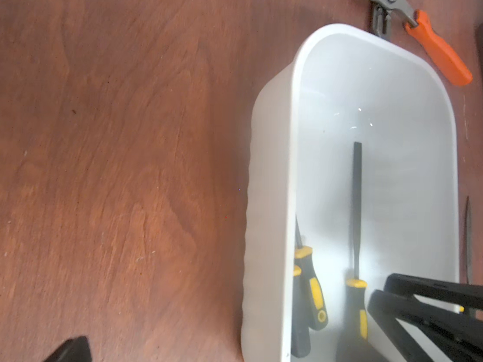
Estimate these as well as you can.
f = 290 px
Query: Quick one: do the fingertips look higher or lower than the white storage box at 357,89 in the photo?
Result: Lower.
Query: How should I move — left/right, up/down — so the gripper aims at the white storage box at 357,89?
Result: Right: 12.1 centimeters, up: 3.5 centimeters.
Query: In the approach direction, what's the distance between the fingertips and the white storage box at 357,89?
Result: 19.5 centimeters.
